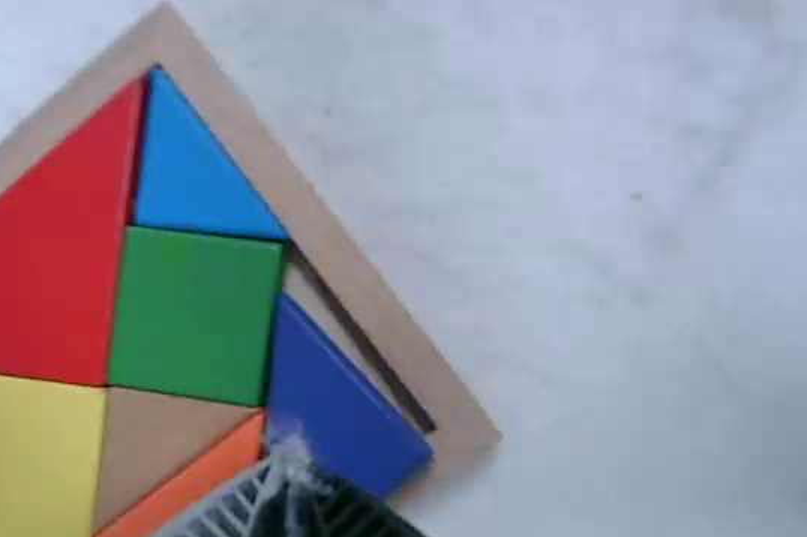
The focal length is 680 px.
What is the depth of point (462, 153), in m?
0.14
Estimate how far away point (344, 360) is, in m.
0.14
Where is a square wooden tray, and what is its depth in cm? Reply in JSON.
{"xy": [270, 179], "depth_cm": 14.2}
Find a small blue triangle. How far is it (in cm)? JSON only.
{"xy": [188, 170], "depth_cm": 14.4}
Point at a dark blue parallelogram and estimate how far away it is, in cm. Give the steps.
Location: (336, 405)
Endpoints: (273, 354), (399, 487)
Span in pixels = sqrt((399 - 273)**2 + (487 - 354)**2) = 183 px
Physical span ~ 3.8 cm
Distance from the camera = focal length * physical span / span in pixels = 680 * 3.8 / 183 = 14.1 cm
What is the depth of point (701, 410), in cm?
13.9
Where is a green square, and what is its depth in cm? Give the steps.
Location: (197, 314)
Endpoints: (183, 394), (206, 236)
Span in pixels = sqrt((206 - 183)**2 + (394 - 236)**2) = 160 px
Physical span ~ 3.4 cm
Distance from the camera = focal length * physical span / span in pixels = 680 * 3.4 / 160 = 14.4 cm
